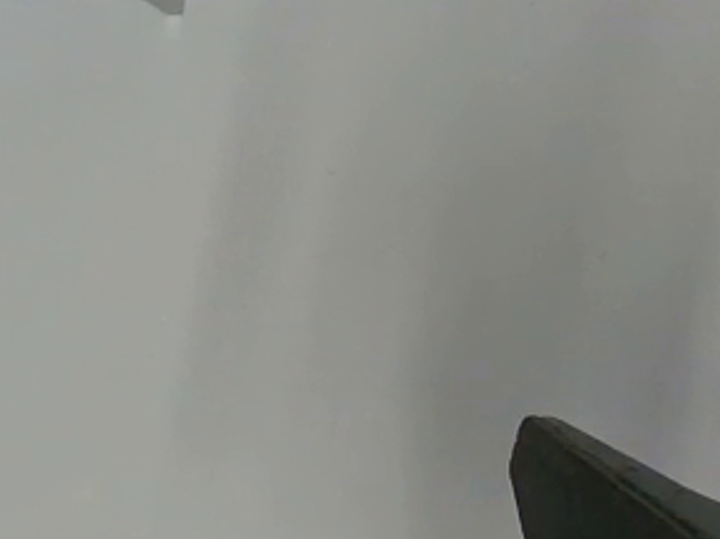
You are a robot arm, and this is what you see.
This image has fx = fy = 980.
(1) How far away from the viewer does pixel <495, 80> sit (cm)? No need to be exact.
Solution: Approx. 31cm
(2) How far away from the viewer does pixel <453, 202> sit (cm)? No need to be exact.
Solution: Approx. 31cm
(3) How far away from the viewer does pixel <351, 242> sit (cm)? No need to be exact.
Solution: Approx. 32cm
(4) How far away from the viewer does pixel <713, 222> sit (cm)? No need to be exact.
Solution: Approx. 28cm
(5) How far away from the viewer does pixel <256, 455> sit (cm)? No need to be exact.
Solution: Approx. 32cm
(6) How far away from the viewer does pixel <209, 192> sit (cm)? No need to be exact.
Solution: Approx. 34cm
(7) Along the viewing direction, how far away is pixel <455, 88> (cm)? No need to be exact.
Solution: Approx. 31cm
